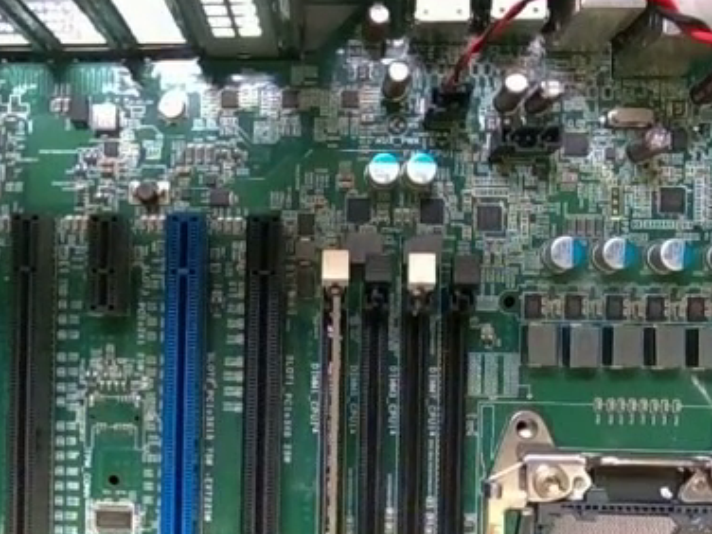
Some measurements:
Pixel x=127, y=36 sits 18.8 cm from the camera.
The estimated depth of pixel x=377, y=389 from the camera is 19.1 cm.
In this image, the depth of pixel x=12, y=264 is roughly 18.7 cm.
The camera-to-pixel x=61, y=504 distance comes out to 18.8 cm.
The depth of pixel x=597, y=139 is 20.1 cm.
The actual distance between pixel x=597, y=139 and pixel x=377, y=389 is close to 8.6 cm.
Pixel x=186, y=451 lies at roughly 18.2 cm from the camera.
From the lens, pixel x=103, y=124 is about 19.5 cm away.
